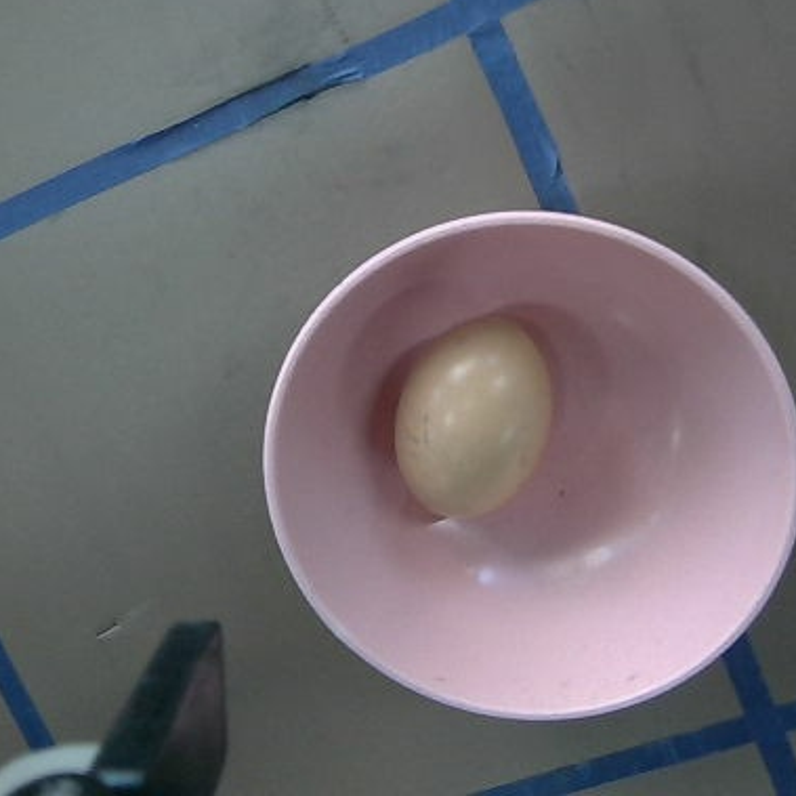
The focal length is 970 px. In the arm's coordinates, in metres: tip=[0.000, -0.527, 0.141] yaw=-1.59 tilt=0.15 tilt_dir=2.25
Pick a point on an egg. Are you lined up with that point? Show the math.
Egg: at (477, 414)
Going straight down, the gripper lands at: (528, 426)
Error right in the image: about -0.013 m
Error up in the image: about 0.005 m
Image right, in the arm's axes = (cos(yaw), sin(yaw)) = (cos(-1.59), sin(-1.59)) = (-0.019, -1.000)
Image up, in the arm's axes = (-sin(yaw), cos(yaw)) = (1.000, -0.019)
Move = error right * image right + error up * image up = -0.013 * (-0.019, -1.000) + 0.005 * (1.000, -0.019) = (0.005, 0.013) m
Target = tip + move = (0.000, -0.527) + (0.005, 0.013) = (0.005, -0.514) m
Length of the move = sqrt(0.005^2 + 0.013^2) = 0.014 m
Lined up (within 0.02 m)? 0.014 < 0.02, so yes
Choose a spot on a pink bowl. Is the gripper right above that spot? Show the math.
Pink bowl: at (685, 584)
Going straight down, the gripper lands at: (528, 426)
Error right in the image: about 0.043 m
Error up in the image: about -0.041 m
Image right, in the arm's axes = (cos(yaw), sin(yaw)) = (cos(-1.59), sin(-1.59)) = (-0.019, -1.000)
Image up, in the arm's axes = (-sin(yaw), cos(yaw)) = (1.000, -0.019)
Move = error right * image right + error up * image up = 0.043 * (-0.019, -1.000) + (-0.041) * (1.000, -0.019) = (-0.042, -0.042) m
Target = tip + move = (0.000, -0.527) + (-0.042, -0.042) = (-0.042, -0.569) m
Length of the move = sqrt((-0.042)^2 + (-0.042)^2) = 0.059 m
Lined up (within 0.02 m)? 0.059 >= 0.02, so no
